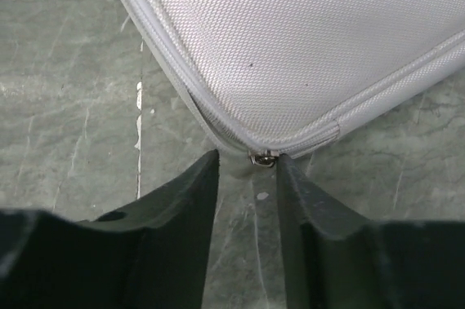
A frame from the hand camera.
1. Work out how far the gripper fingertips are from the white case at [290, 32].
61 mm
